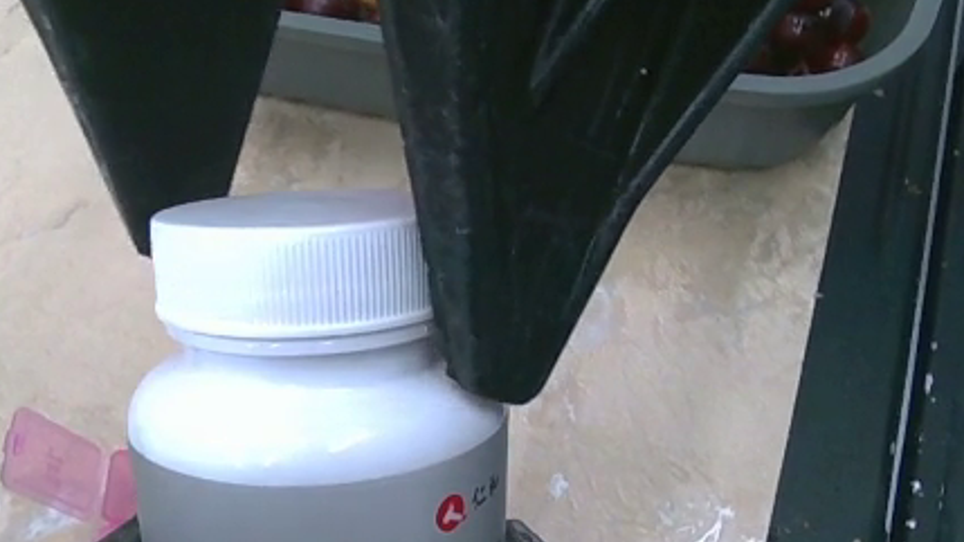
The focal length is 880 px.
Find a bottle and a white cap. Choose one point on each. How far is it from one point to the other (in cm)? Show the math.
Bottle: pixel (322, 477), depth ≈ 9.7 cm
White cap: pixel (308, 264), depth ≈ 9.5 cm
Difference in the image plane ≈ 2.3 cm
Depth difference = 9.7 − 9.5 = 0.2 cm
Straight-line distance = √(difference in the image plane² + depth difference²) = √(2.3² + 0.2²) = 2.3 cm
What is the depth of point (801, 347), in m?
0.33
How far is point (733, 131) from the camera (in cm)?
33.8
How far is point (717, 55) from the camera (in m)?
0.09
